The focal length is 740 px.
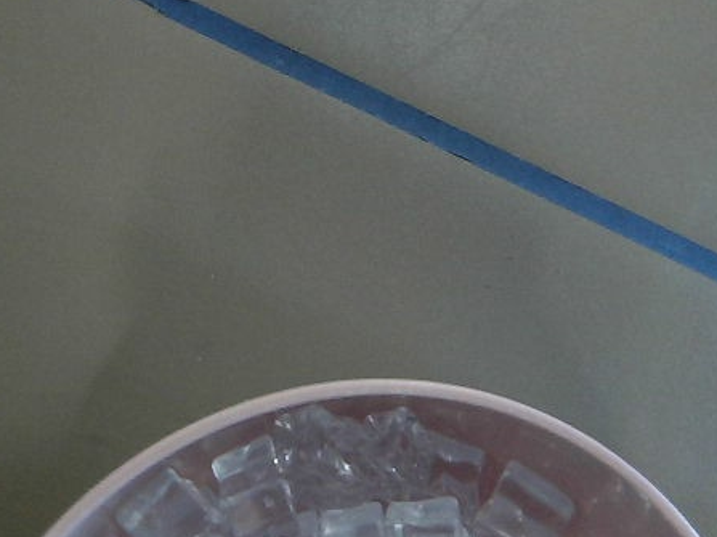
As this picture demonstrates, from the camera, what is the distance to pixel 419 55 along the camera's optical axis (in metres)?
0.284

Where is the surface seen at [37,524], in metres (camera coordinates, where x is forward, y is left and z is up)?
(0.259, 0.113, -0.090)

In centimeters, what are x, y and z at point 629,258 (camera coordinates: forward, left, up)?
(29.5, -10.5, 0.4)

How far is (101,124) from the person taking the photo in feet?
0.872

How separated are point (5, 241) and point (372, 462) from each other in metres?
0.151

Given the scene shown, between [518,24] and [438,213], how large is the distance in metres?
0.082

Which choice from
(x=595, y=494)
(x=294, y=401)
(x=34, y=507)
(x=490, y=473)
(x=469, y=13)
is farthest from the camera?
(x=469, y=13)

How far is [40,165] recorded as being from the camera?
26.2cm

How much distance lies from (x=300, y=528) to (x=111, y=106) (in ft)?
0.528

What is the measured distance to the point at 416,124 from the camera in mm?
283

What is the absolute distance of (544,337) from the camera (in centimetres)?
28.9

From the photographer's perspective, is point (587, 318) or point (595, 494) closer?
point (595, 494)

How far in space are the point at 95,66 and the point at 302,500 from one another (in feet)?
0.557

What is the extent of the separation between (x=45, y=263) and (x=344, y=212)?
0.362ft

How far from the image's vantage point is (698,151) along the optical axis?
300mm

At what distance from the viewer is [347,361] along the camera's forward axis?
10.91 inches

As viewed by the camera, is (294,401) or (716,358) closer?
(294,401)

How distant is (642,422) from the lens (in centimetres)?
29.4

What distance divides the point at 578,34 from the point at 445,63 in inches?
2.18

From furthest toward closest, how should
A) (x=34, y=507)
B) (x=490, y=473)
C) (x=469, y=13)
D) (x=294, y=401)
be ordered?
(x=469, y=13), (x=34, y=507), (x=490, y=473), (x=294, y=401)

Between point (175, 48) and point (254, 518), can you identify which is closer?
point (254, 518)

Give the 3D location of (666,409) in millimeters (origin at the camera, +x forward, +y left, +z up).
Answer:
(295, -118, -54)

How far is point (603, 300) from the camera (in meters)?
0.293
